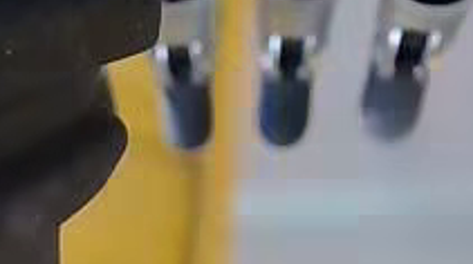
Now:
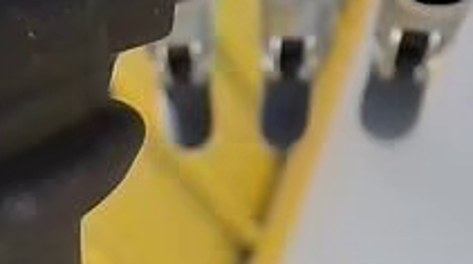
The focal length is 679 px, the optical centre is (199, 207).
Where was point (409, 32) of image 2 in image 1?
on the gripper
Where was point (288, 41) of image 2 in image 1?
on the gripper
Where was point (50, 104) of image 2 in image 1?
on the gripper
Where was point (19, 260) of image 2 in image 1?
on the gripper
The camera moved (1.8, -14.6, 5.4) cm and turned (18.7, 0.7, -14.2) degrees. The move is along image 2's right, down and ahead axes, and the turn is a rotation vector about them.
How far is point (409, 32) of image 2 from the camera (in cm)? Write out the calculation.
Match in image 1: it moves with the camera, so can't triangulate
Estimated depth: about 14.9 cm
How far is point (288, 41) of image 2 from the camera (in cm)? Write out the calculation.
Match in image 1: it moves with the camera, so can't triangulate
Estimated depth: about 15.4 cm
